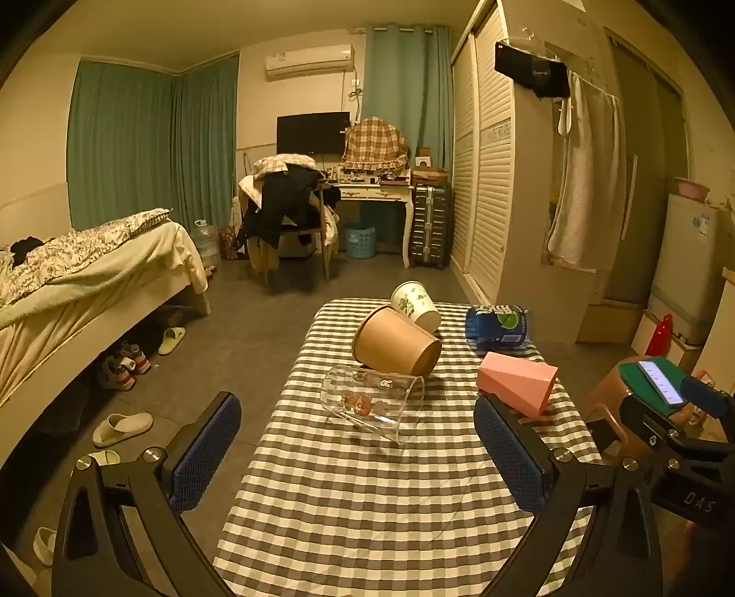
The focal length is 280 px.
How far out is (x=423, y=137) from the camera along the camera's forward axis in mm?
2244

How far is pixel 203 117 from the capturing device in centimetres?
236.4

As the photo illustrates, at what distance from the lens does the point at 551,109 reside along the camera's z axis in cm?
79.8

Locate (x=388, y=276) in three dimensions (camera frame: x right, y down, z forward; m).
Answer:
(0.243, -0.301, 2.211)

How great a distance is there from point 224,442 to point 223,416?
0.011 meters

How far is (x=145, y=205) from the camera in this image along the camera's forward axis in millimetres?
2322

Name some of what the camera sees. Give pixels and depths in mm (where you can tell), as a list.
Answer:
- bed (69, 284)
- checked table (368, 496): 217 mm
- pink faceted cup (517, 382): 284 mm
- brown paper cup (394, 342): 334 mm

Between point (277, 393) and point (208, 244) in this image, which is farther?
point (208, 244)

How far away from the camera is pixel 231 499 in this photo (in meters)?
0.628

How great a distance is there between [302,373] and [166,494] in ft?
1.081

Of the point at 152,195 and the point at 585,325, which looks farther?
the point at 152,195

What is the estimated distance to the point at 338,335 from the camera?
470 mm

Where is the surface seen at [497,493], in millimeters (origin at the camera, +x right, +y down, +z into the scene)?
(133, 171, 205)

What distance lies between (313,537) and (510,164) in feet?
4.637

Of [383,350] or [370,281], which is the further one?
[370,281]

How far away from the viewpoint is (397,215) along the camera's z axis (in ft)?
8.168

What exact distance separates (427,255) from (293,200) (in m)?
1.293

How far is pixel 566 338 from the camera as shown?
130.9 cm
